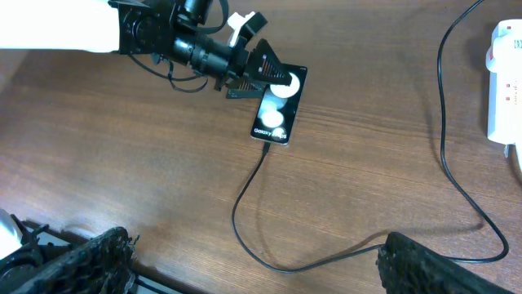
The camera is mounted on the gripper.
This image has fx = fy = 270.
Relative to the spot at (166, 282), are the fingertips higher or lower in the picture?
higher
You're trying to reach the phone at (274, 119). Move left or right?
right
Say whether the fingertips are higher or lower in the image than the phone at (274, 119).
lower
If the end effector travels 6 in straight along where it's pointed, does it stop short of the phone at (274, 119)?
yes
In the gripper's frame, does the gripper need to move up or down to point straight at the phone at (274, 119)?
down
